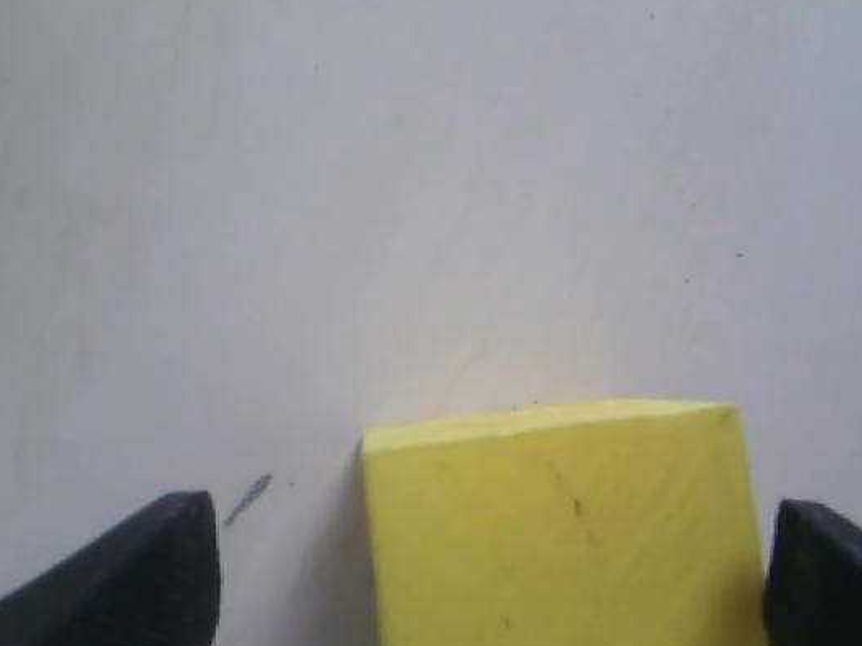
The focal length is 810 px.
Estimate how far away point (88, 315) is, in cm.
17.1
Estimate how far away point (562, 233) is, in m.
0.187
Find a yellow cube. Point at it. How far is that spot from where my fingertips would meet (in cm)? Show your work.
Where the fingertips would meet: at (505, 557), depth ≈ 12.0 cm
Yellow cube: at (569, 557), depth ≈ 11.9 cm
Forward = object depth - fingertip depth = 11.9 - 12.0 = -0.1 cm
Right of the fingertips ≈ 0.9 cm
Down from the fingertips ≈ 0.0 cm
Straight-line distance = √(forward² + right² + down²) = √((-0.1)² + 0.9² + 0.0²) = 0.9 cm
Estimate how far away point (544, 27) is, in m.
0.190
